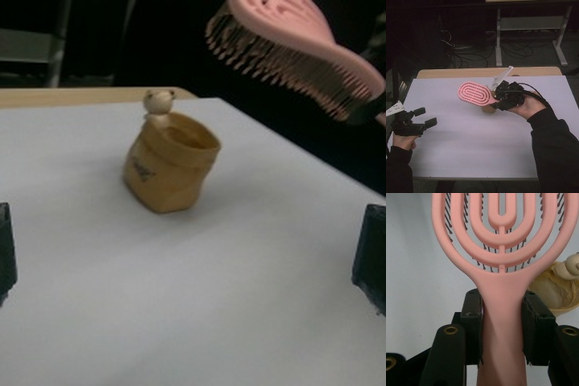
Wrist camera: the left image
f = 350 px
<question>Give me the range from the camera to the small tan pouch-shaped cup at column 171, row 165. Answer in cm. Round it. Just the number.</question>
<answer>31</answer>
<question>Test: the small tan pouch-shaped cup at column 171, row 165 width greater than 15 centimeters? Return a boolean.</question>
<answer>false</answer>
